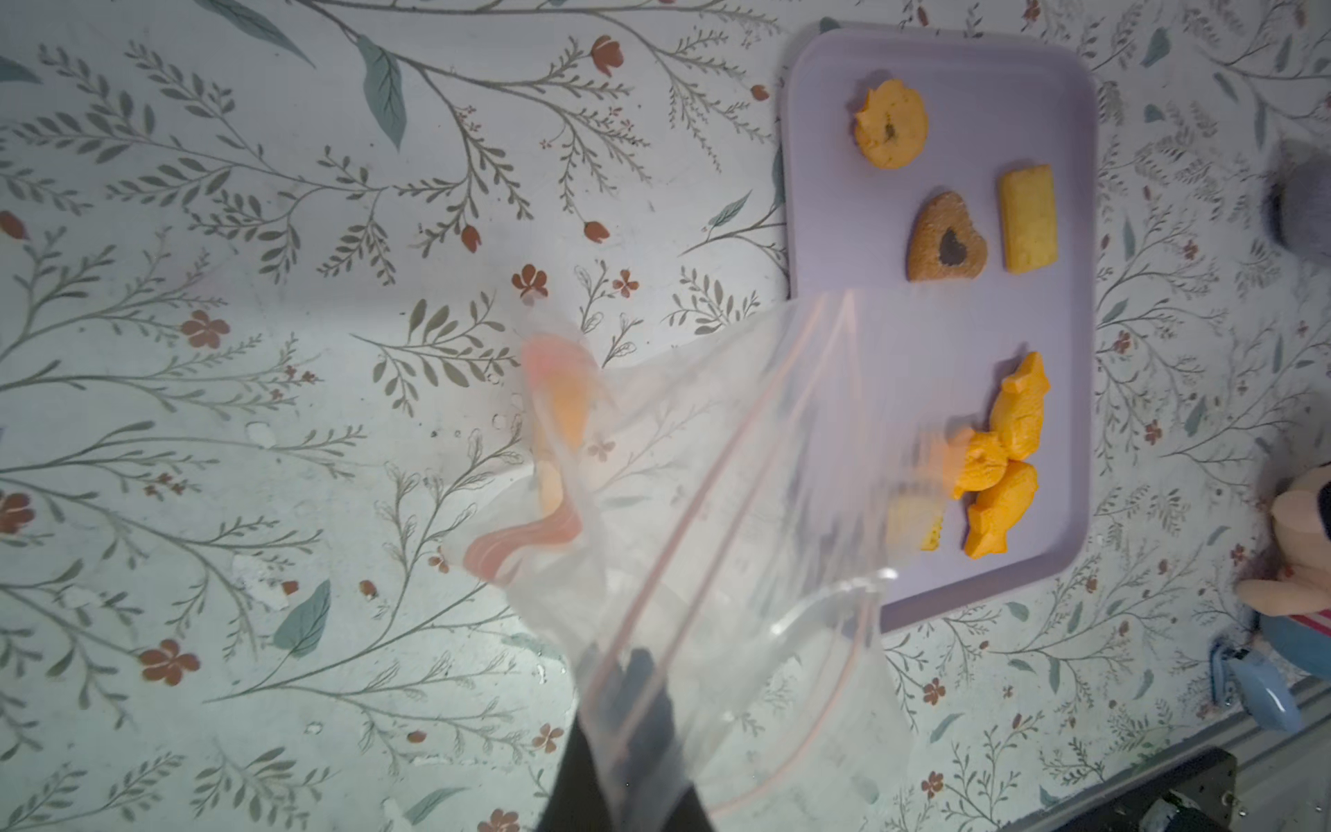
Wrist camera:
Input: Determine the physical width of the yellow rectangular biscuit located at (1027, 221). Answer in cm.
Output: 3.4 cm
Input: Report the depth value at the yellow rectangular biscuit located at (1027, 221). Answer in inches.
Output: 10.7 in
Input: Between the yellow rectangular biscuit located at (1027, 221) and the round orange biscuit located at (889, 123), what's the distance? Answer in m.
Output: 0.111 m
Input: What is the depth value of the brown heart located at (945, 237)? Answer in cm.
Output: 26.0 cm
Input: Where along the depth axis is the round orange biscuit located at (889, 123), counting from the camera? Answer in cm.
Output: 24.0 cm
